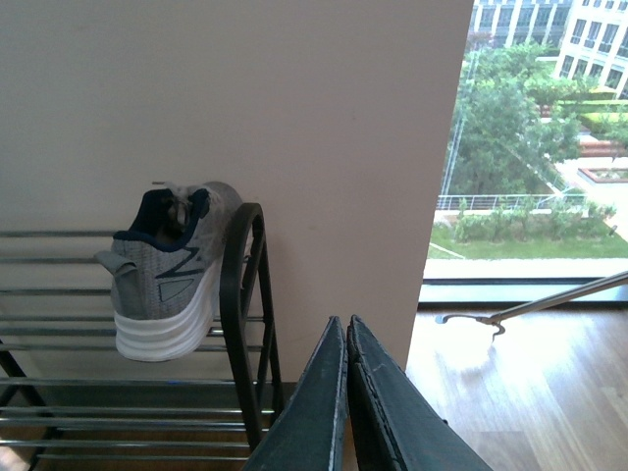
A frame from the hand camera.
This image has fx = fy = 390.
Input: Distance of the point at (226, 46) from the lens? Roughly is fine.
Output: 0.41 meters
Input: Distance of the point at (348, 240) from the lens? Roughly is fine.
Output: 0.55 meters
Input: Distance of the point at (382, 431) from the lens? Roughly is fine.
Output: 0.07 meters
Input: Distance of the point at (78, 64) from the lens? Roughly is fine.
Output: 0.42 meters
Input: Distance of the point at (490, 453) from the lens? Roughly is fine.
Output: 0.74 meters
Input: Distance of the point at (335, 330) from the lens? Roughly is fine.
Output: 0.09 meters
